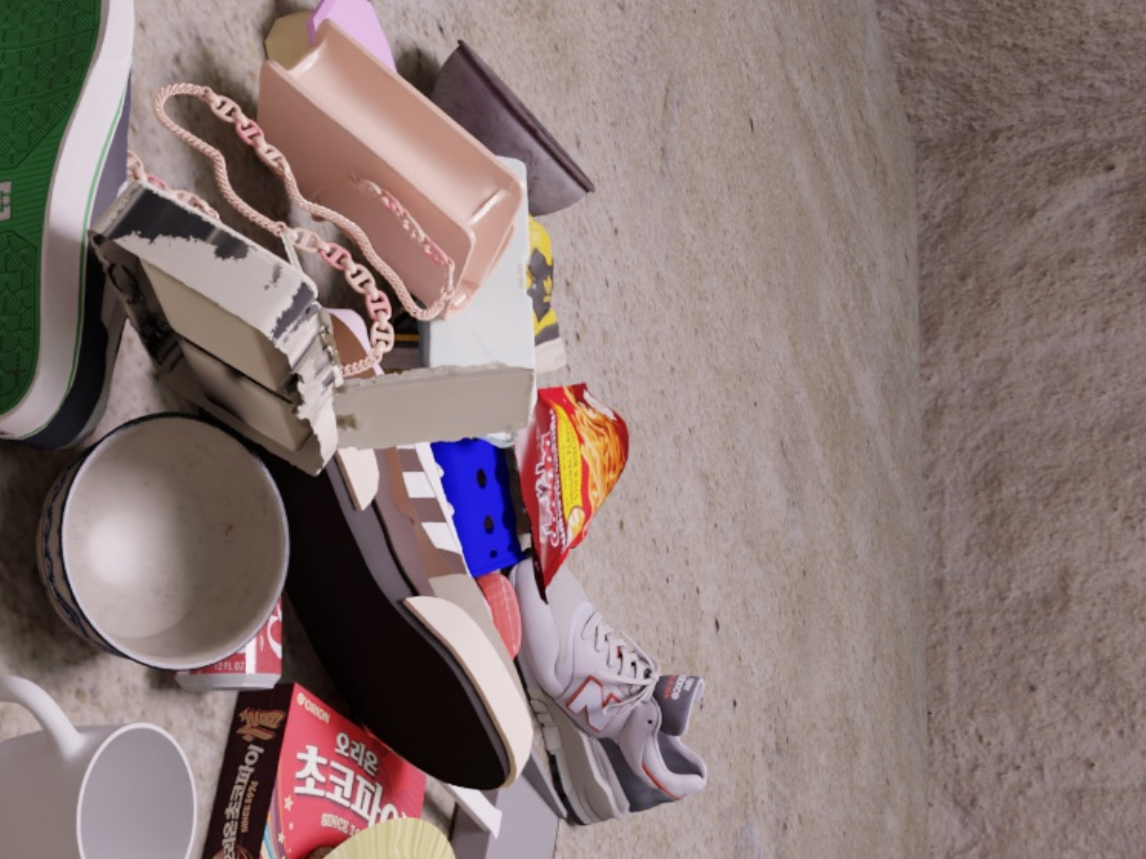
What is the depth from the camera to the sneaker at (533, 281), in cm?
96.1
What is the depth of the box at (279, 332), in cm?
59.1
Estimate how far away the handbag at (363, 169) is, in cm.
76.8
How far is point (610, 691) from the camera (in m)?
1.05
